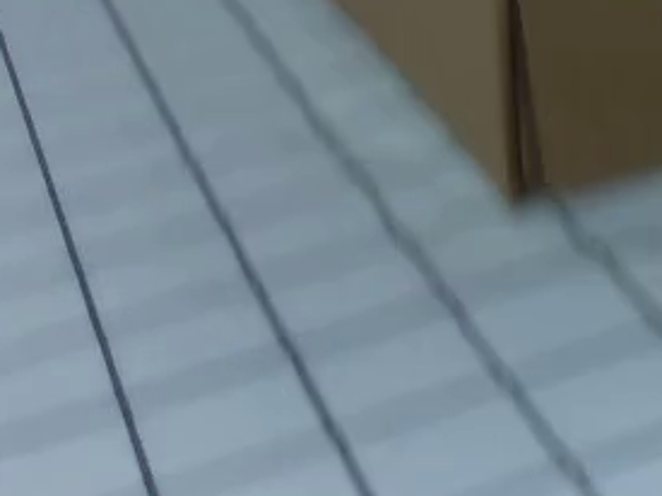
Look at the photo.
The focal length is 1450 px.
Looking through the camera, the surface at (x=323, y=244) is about 43.8 cm away.
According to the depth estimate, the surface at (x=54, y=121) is 52.1 cm from the camera.
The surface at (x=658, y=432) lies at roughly 35.4 cm from the camera.
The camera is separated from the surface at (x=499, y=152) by 43.2 cm.
